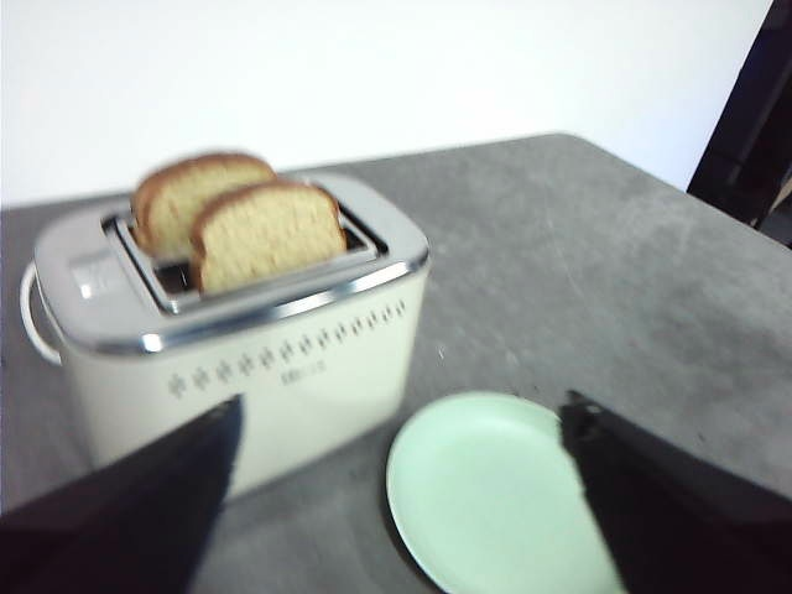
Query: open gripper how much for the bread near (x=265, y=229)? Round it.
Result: 6 cm
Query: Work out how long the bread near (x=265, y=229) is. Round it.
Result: 9 cm
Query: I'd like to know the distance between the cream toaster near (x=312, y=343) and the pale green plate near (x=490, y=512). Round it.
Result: 21 cm
